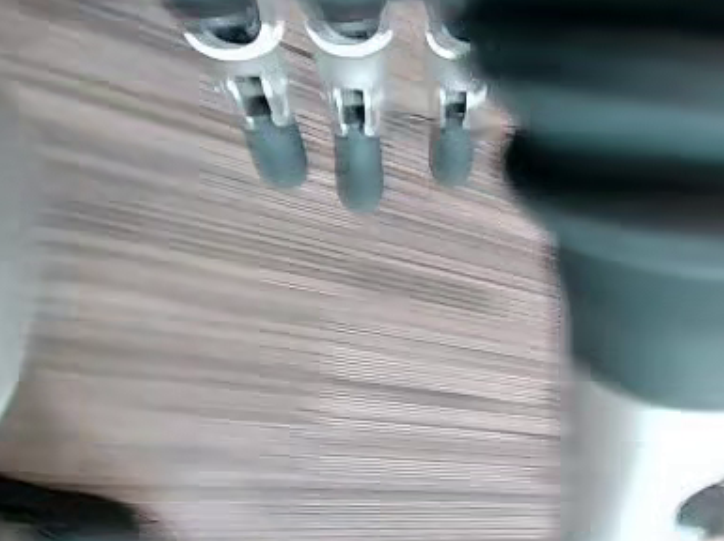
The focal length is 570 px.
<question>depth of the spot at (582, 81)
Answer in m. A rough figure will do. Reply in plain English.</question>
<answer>Its depth is about 0.06 m.</answer>
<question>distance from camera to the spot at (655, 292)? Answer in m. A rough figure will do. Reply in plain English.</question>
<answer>The camera is 0.07 m from the spot at (655, 292).</answer>
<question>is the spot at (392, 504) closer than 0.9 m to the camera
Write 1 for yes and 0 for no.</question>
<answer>1</answer>
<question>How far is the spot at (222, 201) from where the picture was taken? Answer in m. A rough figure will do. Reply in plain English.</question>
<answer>Its depth is about 0.59 m.</answer>
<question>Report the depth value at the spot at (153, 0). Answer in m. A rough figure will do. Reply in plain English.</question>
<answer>0.58 m or so.</answer>
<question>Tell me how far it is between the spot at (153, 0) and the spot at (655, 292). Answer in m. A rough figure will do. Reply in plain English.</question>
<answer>Roughly 0.61 m.</answer>
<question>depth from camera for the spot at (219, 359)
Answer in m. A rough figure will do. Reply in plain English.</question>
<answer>About 0.58 m.</answer>
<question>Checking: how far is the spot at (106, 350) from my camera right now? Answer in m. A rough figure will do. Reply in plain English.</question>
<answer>Close to 0.55 m.</answer>
